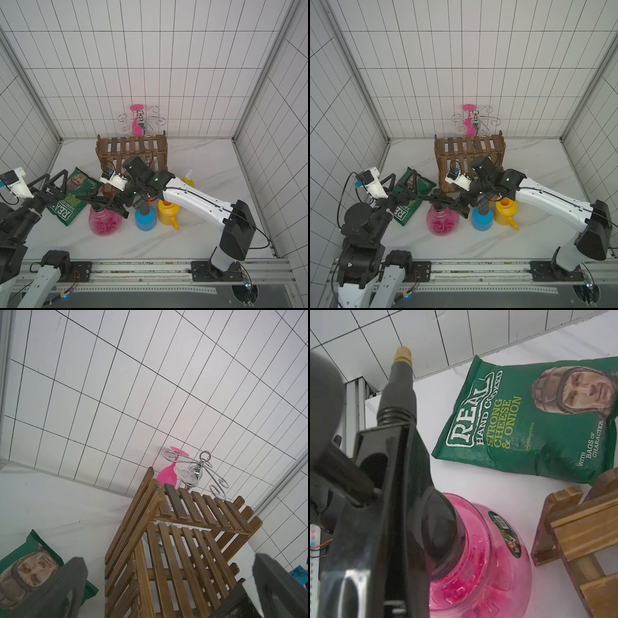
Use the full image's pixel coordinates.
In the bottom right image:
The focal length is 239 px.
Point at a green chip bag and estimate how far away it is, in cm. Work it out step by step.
Position in the image: (532, 421)
Edge pixels: (458, 396), (615, 420)
Apparent size = sqrt((615 - 458)**2 + (420 - 396)**2) = 159 px
Physical size ~ 24.0 cm
Depth = focal length * physical size / apparent size = 239 * 24.0 / 159 = 36.1 cm
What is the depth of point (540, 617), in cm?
28.7
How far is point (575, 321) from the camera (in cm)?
47.8
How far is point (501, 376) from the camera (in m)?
0.384
